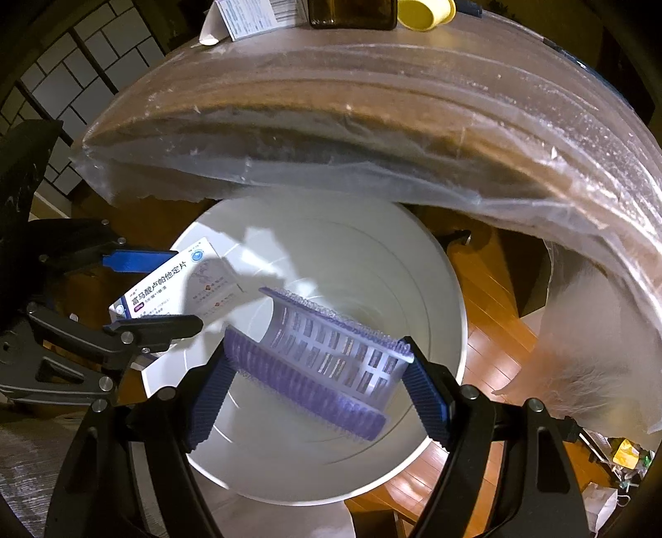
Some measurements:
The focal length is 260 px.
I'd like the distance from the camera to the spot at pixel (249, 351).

approx. 0.096 m

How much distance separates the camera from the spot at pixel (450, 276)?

approx. 0.152 m

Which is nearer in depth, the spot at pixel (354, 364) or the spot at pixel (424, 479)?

the spot at pixel (354, 364)

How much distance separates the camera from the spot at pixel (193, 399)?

approx. 0.068 m

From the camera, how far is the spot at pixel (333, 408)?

approx. 0.084 m

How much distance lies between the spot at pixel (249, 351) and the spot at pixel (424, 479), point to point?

approx. 0.940 m

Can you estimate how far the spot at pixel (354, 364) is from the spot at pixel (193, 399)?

approx. 0.063 m

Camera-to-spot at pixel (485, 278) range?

approx. 0.911 m

